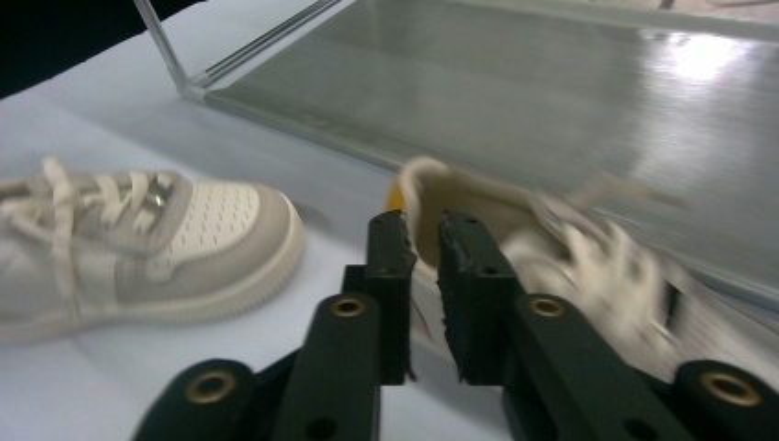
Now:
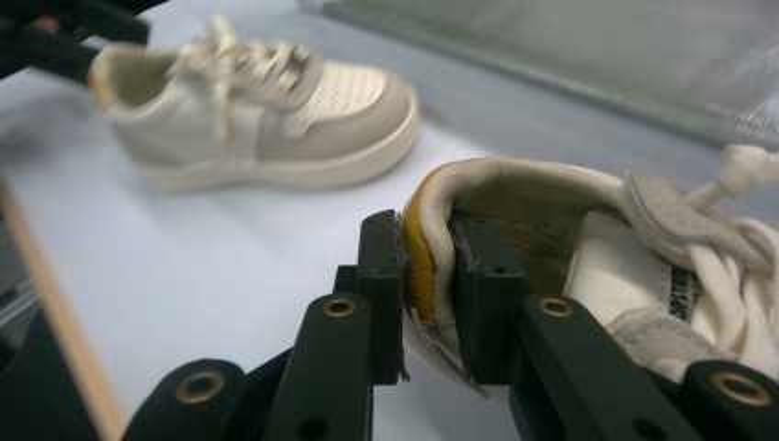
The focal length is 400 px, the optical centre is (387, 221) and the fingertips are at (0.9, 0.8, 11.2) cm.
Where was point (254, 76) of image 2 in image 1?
[104, 220]
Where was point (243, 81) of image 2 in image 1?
[91, 228]
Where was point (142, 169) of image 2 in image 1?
out of view
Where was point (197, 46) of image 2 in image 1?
[22, 202]
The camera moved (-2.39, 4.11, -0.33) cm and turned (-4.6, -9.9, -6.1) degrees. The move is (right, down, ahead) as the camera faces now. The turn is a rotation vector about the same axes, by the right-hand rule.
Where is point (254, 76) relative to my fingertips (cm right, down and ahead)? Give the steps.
In image 1: (104, 220)
Lens distortion: small
Corrected for the turn = (104, 220) rotated by (4.6, 9.9, 6.1) degrees = (199, 166)
Parallax in y = 166 - 76 = 90 px
Pixels from centre = 166 - 221 = -55 px
Depth = (focal length · move down - pixels from centre · move ahead) / parallax = (400 · 4.11 - (-55) · (-0.33)) / 90 = (1644 - 18.15) / 90 = 1625.85 / 90 = 18.1 cm
Right of the camera = (x - centre x) · depth / focal length = (254 - 387) · 18.1 / 400 = -6.0 cm
Down from the camera = (y - centre y) · depth / focal length = (76 - 221) · 18.1 / 400 = -6.6 cm
From the fingertips = (right, down, depth) - fingertips = (-6.0, -6.6, 18.1) - (0.9, 0.8, 11.2) = (-6.9, -7.4, 6.9) cm
If I closed now, would that point be between the fingertips? no
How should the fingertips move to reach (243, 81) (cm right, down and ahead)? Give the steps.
In image 1: (91, 228)
Lens distortion: small
Corrected for the turn = (91, 228) rotated by (4.6, 9.9, 6.1) degrees = (188, 172)
Parallax in y = 172 - 81 = 91 px
Pixels from centre = 172 - 221 = -49 px
Depth = (focal length · move down - pixels from centre · move ahead) / parallax = (400 · 4.11 - (-49) · (-0.33)) / 91 = (1644 - 16.17) / 91 = 1627.83 / 91 = 17.9 cm
Right of the camera = (x - centre x) · depth / focal length = (243 - 387) · 17.9 / 400 = -6.4 cm
Down from the camera = (y - centre y) · depth / focal length = (81 - 221) · 17.9 / 400 = -6.3 cm
From the fingertips = (right, down, depth) - fingertips = (-6.4, -6.3, 17.9) - (0.9, 0.8, 11.2) = (-7.3, -7.1, 6.7) cm
If I closed now, would that point be between the fingertips? no
